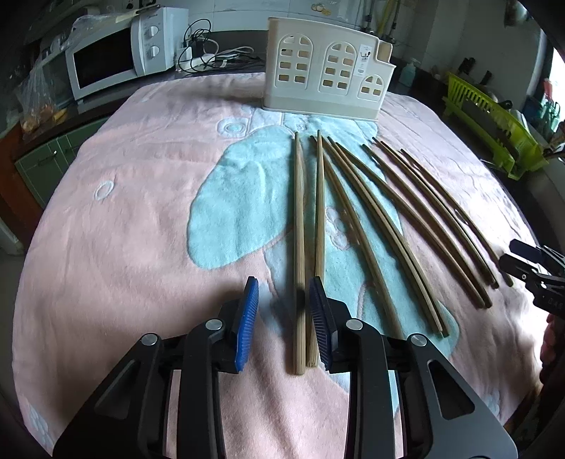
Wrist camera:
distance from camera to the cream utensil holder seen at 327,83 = 10.0 inches
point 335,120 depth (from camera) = 11.2 inches
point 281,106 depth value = 11.1 inches
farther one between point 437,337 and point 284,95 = Point 284,95
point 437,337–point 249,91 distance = 16.9 inches
